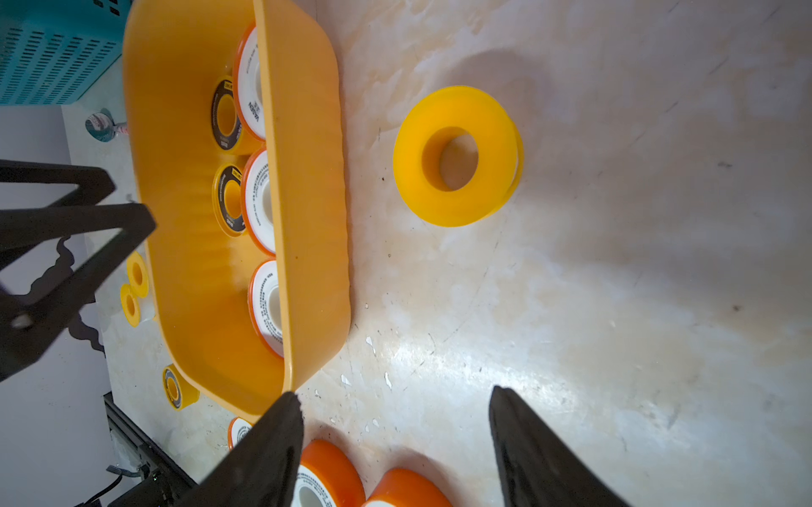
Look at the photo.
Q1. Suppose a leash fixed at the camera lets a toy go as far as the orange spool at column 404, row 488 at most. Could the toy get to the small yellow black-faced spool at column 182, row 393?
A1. no

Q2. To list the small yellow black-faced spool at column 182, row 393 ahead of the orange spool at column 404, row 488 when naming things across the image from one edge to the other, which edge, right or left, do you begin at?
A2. left

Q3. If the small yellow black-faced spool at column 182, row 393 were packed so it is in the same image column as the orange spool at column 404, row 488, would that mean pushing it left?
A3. no

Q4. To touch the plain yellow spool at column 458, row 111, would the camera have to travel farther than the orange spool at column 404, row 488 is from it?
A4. no

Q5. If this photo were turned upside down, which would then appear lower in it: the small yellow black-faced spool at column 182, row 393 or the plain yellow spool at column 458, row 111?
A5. the plain yellow spool

